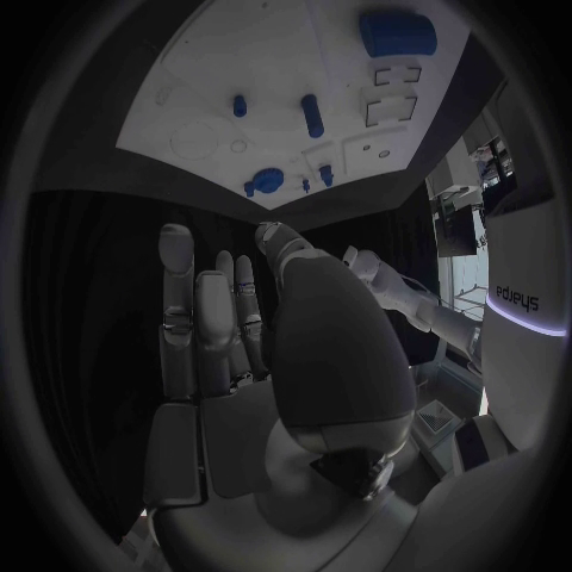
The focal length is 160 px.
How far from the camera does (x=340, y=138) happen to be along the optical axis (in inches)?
7.91

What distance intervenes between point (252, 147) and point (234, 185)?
0.323ft

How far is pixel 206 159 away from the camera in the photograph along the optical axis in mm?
187

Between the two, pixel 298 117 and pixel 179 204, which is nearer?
pixel 298 117

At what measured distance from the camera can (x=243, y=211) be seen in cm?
41.6

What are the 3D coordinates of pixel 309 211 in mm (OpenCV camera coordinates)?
(93, -203, 524)

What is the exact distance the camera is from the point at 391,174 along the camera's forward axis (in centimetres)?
32.4

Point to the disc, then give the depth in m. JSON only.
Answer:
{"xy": [266, 181], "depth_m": 0.267}

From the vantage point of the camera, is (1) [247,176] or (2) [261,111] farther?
(1) [247,176]

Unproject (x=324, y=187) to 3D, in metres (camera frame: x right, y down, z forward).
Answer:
(0.107, -0.197, 0.368)

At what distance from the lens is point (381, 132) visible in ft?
0.586

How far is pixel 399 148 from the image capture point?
21.3 centimetres

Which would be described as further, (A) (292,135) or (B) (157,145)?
(A) (292,135)

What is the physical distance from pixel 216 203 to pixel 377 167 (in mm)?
367

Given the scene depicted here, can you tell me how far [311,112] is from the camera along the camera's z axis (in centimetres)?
12.2

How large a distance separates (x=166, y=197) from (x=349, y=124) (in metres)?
0.322

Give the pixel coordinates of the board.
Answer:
(215, 82)

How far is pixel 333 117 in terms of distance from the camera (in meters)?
0.160

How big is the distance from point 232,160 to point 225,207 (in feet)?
0.567
